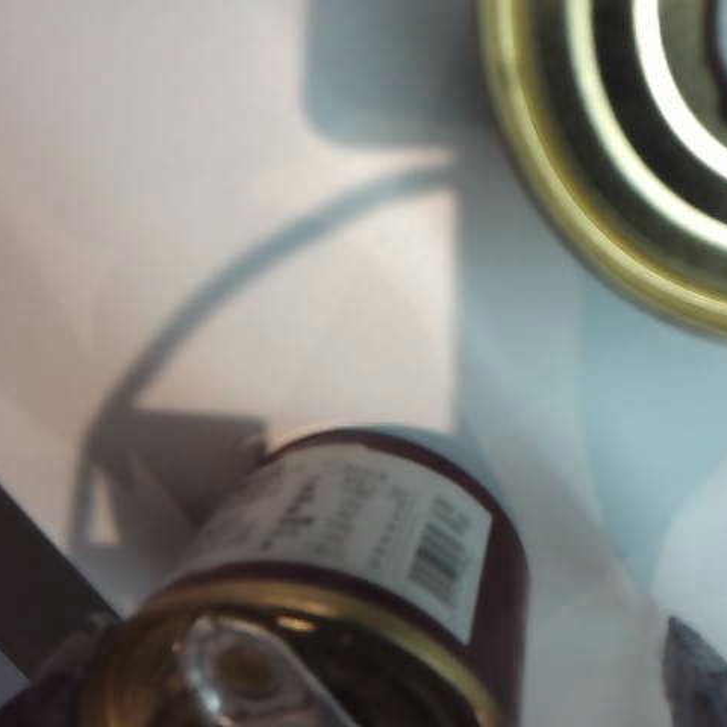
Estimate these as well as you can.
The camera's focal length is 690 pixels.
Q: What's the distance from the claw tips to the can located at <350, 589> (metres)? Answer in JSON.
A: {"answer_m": 0.023}
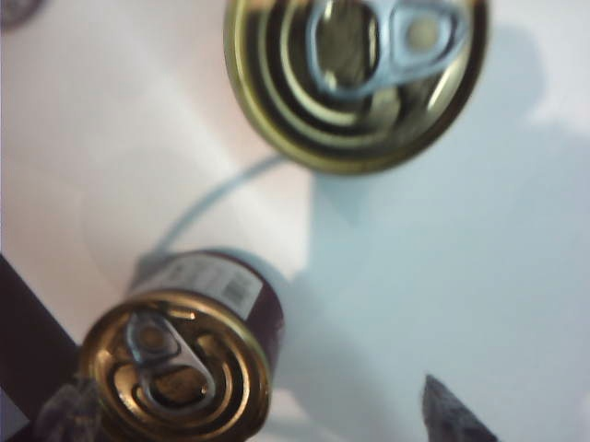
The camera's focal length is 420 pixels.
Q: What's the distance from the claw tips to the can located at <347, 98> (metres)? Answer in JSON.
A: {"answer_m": 0.067}
